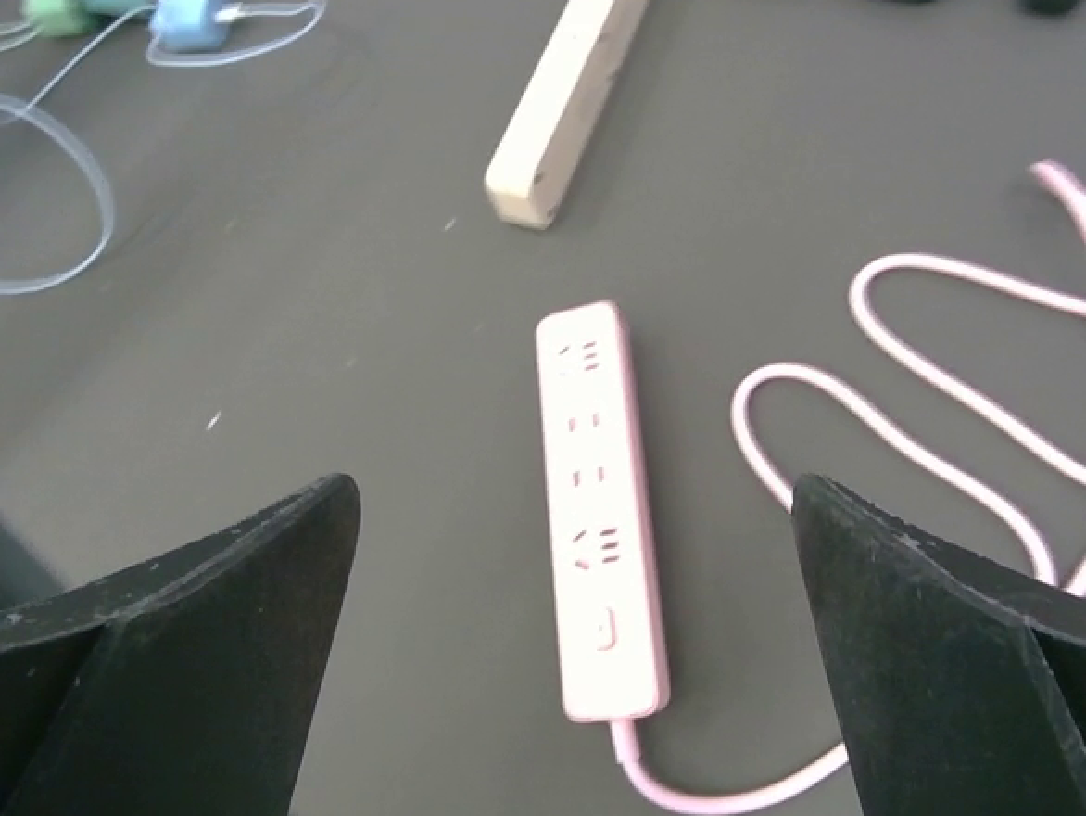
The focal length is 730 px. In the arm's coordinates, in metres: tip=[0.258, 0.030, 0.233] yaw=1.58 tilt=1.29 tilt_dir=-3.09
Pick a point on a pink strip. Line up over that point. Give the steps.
Pink strip: at (577, 536)
Going straight down, the gripper lands at: (639, 610)
Error right in the picture ≈ -0.029 m
Error up in the picture ≈ 0.035 m
Picture right, in the arm's axes = (cos(yaw), sin(yaw)) = (cos(1.58), sin(1.58)) = (-0.009, 1.000)
Picture up, in the arm's axes = (-sin(yaw), cos(yaw)) = (-1.000, -0.009)
Move = error right × picture right + error up × picture up = -0.029 × (-0.009, 1.000) + 0.035 × (-1.000, -0.009) = (-0.035, -0.029) m
Goal = tip + move = (0.258, 0.030) + (-0.035, -0.029) = (0.223, 0.001) m
Length of the move = √((-0.035)² + (-0.029)²) = 0.045 m
Already lined up (within 0.02 m)? 0.045 ≥ 0.02, so no
